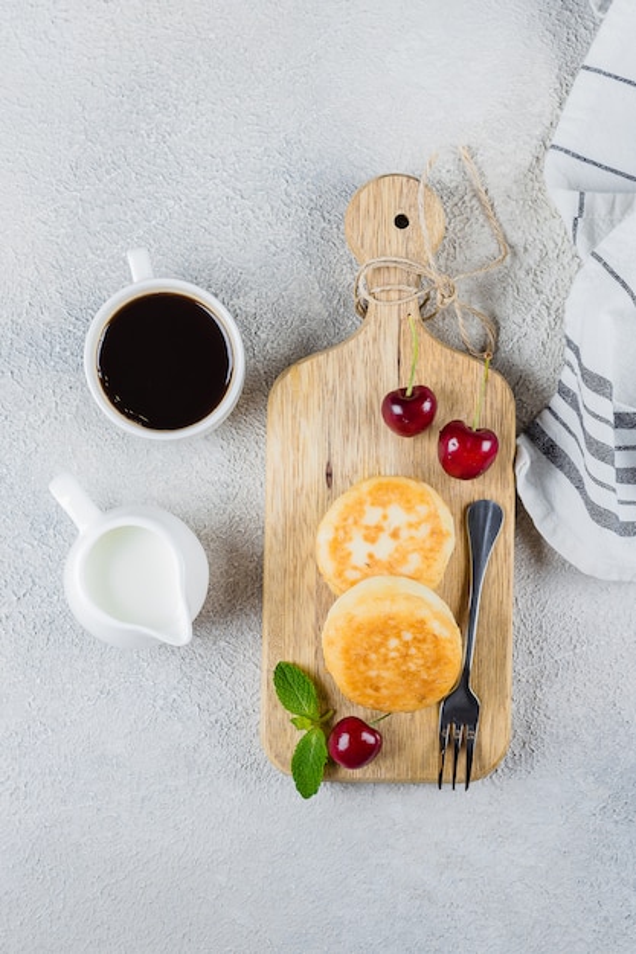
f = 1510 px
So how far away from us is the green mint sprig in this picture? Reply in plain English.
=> About 79.3 cm.
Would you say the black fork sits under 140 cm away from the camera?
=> Yep.
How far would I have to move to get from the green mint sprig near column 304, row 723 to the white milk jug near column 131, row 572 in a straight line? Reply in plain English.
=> About 12.0 cm apart.
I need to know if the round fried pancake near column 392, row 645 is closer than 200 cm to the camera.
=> Yep.
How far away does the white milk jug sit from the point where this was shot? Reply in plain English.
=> Depth: 78.5 cm.
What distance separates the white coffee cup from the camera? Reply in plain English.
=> Somewhere near 78.5 cm.
